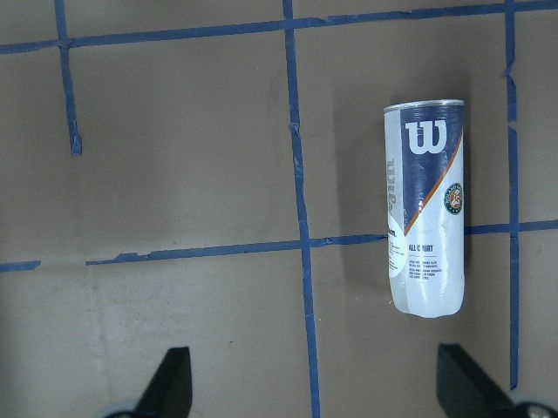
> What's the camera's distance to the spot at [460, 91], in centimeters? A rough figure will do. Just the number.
44
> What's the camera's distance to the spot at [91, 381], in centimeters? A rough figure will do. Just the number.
48
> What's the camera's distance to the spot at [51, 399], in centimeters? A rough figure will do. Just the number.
48
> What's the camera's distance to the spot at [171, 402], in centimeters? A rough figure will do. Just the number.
12
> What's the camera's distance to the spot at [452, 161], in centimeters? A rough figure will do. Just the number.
38
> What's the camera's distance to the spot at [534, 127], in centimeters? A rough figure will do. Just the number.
44
